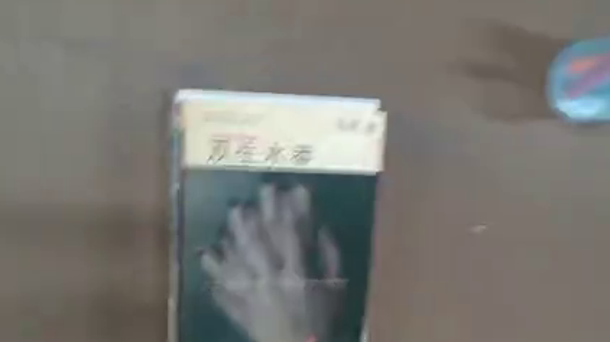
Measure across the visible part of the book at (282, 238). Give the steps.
Actual size ≈ 17.2 cm
Opposite edges: (171, 235), (372, 241)
Apparent size = sqrt((372 - 171)^2 + (241 - 235)^2) = 201 px
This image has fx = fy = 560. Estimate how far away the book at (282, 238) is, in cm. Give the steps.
Distance from the camera = focal length * actual size / apparent size = 560 * 17.2 / 201 = 47.9 cm
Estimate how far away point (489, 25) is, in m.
0.542
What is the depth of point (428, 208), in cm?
55.9
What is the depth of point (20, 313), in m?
0.463
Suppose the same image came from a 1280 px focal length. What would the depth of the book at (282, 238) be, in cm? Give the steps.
Distance from the camera = focal length * actual size / apparent size = 1280 * 17.2 / 201 = 109.5 cm
